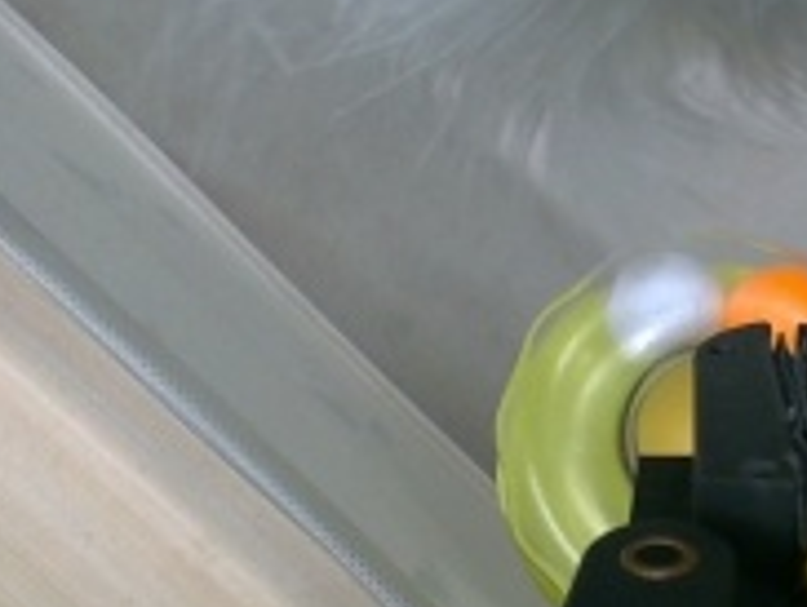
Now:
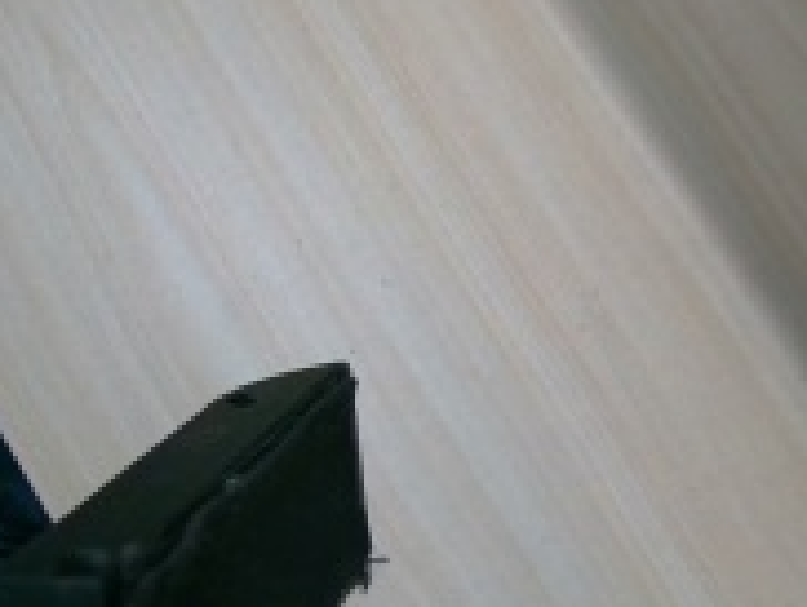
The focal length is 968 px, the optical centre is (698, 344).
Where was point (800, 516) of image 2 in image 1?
out of view
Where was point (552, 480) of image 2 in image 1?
out of view
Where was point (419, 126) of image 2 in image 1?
out of view
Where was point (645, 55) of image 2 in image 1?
[124, 409]
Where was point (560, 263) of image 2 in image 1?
[98, 588]
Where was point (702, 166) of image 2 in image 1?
[190, 483]
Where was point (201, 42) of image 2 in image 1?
out of view
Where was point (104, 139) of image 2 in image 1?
out of view
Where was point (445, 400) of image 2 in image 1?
out of view
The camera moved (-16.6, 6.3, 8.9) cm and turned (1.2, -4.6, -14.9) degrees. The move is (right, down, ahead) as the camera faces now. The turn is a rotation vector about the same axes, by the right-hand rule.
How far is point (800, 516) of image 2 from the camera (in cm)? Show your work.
Match in image 1: out of view, so can't triangulate
Estimated depth ~ 26.6 cm
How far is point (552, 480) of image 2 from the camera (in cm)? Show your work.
Match in image 1: out of view, so can't triangulate
Estimated depth ~ 26.6 cm
